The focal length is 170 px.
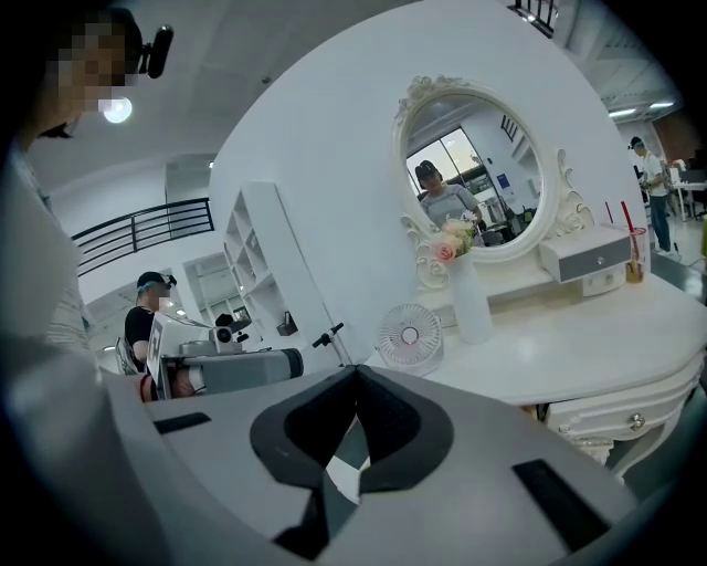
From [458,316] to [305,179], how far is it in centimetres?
101.9

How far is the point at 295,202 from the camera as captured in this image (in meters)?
0.983

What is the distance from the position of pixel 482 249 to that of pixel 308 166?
0.952 metres

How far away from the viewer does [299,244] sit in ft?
3.559

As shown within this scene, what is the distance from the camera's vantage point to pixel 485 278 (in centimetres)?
47.5

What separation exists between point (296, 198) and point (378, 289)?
76.8cm

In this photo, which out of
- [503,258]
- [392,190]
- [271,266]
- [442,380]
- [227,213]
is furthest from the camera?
[227,213]

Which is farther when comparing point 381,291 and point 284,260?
point 284,260

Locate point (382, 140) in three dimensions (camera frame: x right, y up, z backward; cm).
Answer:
(10.9, 57.6, -54.2)

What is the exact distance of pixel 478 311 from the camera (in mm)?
357

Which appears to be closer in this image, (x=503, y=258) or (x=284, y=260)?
(x=503, y=258)

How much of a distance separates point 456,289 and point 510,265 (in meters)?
0.260

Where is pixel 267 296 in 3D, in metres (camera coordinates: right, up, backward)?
(-0.860, -0.119, -1.524)

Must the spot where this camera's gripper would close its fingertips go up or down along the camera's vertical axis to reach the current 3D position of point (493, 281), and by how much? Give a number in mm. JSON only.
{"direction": "up", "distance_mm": 64}

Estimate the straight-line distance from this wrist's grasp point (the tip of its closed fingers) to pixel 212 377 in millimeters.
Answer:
96

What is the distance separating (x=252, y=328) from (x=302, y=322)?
5.234 feet

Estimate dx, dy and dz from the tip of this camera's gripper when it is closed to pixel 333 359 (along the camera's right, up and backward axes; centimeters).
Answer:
(-14.1, -44.4, -93.6)

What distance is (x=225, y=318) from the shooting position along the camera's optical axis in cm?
206.6

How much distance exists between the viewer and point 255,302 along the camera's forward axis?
143.3 centimetres

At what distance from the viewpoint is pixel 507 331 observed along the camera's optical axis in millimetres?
342

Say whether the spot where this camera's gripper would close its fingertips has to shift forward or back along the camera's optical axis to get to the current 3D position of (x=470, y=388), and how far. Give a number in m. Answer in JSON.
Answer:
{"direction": "forward", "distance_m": 0.158}

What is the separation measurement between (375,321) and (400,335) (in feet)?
1.753

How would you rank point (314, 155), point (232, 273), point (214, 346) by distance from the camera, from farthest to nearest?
point (232, 273), point (314, 155), point (214, 346)

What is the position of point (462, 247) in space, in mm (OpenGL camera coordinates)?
(237, 84, -328)

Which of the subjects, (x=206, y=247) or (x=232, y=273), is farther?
(x=206, y=247)

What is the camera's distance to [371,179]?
64.2 centimetres

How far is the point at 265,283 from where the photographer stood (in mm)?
1279
